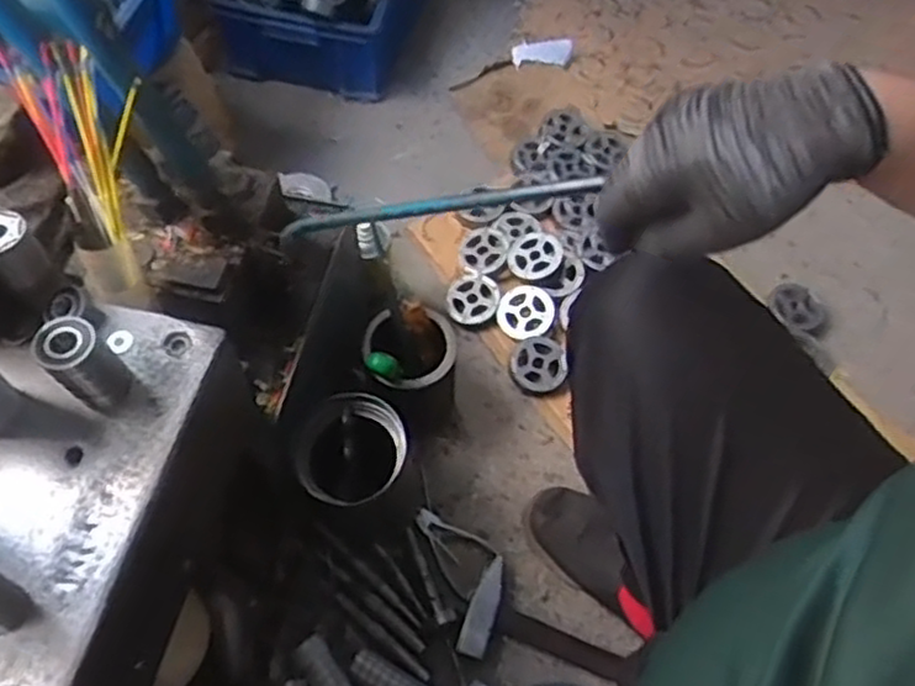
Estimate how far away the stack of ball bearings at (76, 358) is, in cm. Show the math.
Opposite edges: (44, 324), (123, 403)
True size ≈ 7.6 cm
Apparent size = √((123 − 44)² + (403 − 324)²) = 112 px
Focal length ≈ 780 px
Depth = focal length × true size / apparent size = 780 × 7.6 / 112 = 52.9 cm
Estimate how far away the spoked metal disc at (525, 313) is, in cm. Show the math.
Opposite edges: (496, 313), (556, 313)
True size ≈ 8.4 cm
Apparent size = 556 − 496 = 60 px
Depth = focal length × true size / apparent size = 780 × 8.4 / 60 = 109.2 cm
